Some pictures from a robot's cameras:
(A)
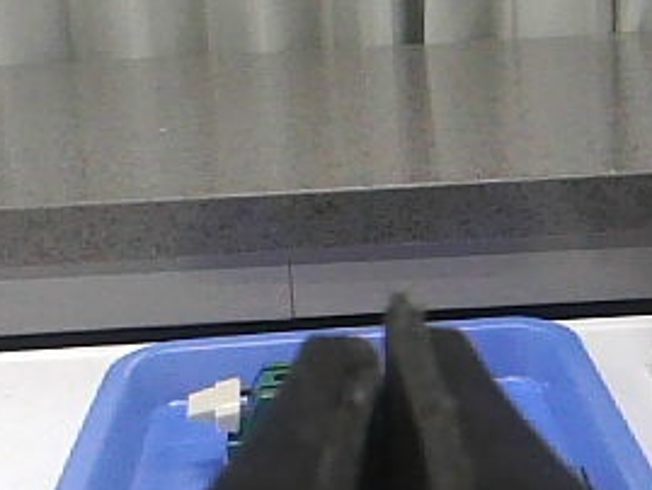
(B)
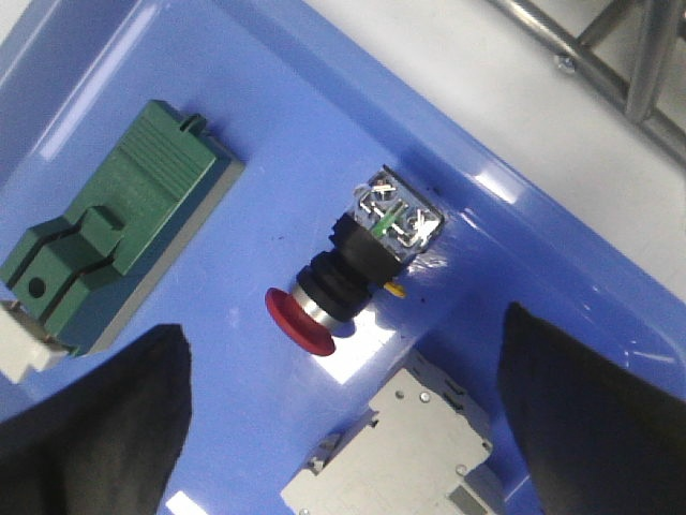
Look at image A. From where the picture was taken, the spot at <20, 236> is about 0.743 m away.
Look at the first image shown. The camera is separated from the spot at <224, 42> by 1.227 m.
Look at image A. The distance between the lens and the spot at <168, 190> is 0.751 m.
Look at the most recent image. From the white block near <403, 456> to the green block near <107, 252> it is 0.142 m.
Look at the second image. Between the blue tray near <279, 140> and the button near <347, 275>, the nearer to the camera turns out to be the button.
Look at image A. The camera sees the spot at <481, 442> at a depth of 0.089 m.
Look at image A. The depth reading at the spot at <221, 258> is 0.748 m.
